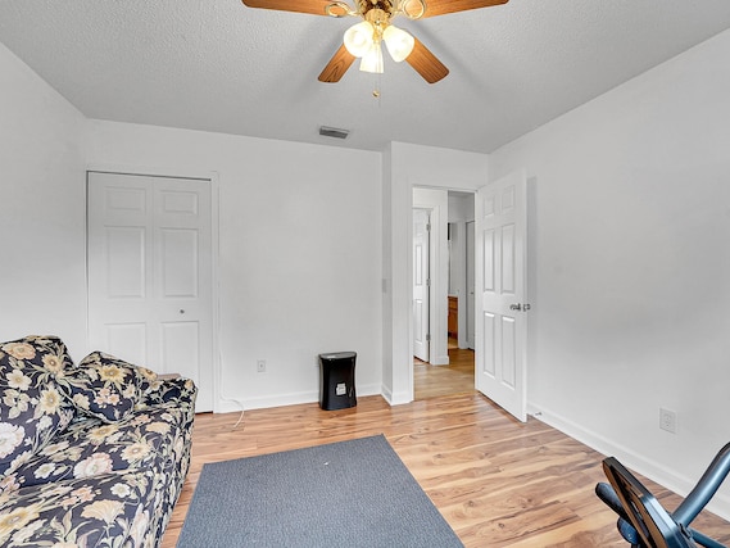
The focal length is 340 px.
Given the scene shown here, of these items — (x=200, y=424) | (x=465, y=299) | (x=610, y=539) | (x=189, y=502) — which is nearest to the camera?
(x=610, y=539)

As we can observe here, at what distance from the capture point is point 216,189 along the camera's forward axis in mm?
3042

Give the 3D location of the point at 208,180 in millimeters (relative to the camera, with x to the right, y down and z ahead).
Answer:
(-1374, -829, 3051)

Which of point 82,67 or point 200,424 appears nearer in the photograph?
point 82,67

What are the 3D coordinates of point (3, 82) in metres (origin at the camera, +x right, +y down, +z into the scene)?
(-2.00, -1.06, 1.97)

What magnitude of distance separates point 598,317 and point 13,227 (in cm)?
375

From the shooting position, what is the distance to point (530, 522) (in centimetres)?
166

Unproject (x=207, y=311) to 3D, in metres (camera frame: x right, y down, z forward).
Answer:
(-1.39, 0.33, 3.06)

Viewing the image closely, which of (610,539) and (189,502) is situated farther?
(189,502)

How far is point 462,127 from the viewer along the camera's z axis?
2.83 metres

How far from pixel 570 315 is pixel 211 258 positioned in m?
3.02

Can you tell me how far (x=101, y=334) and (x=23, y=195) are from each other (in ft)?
3.99

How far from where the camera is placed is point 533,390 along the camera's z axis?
9.51 feet

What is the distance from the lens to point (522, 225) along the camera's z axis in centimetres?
270

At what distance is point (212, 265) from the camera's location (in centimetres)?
305

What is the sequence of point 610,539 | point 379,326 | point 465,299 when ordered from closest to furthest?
point 610,539 → point 379,326 → point 465,299

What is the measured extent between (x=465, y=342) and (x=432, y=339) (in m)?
1.22

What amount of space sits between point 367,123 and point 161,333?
249cm

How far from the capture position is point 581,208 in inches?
95.5

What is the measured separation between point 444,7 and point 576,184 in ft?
5.85

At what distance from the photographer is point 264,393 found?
3.18 meters

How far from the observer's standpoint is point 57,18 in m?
1.73

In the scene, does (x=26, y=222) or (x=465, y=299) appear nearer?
(x=26, y=222)
